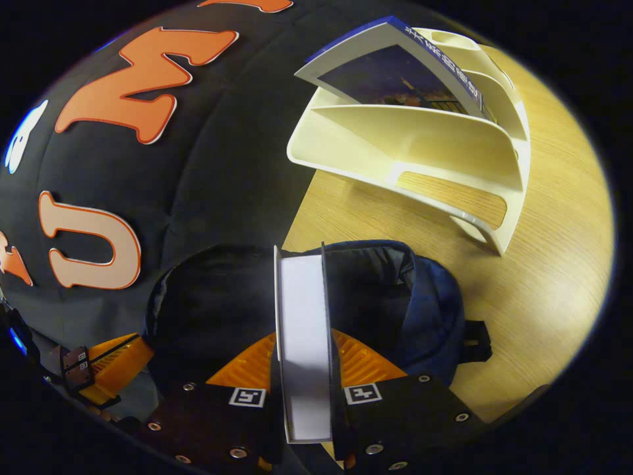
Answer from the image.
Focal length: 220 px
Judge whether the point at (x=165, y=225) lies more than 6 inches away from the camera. yep
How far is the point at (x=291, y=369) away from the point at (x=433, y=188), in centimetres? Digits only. 31.9
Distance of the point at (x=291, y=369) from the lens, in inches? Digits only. 4.2
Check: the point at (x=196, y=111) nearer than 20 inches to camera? yep
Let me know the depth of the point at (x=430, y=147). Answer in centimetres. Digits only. 21.2
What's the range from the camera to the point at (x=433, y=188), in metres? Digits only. 0.284
